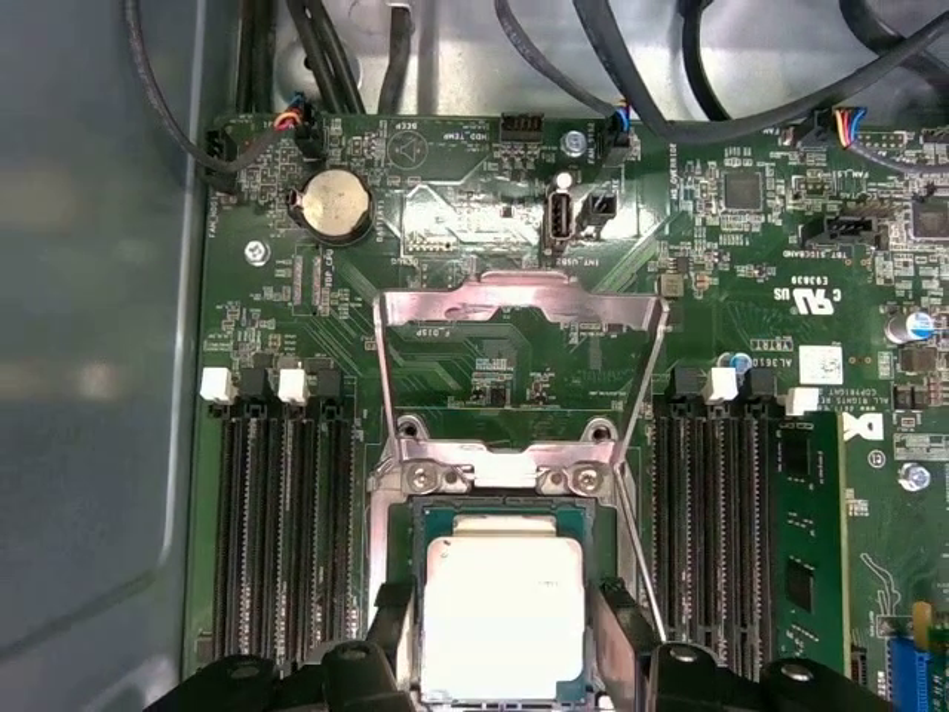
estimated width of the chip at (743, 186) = 0.011 meters
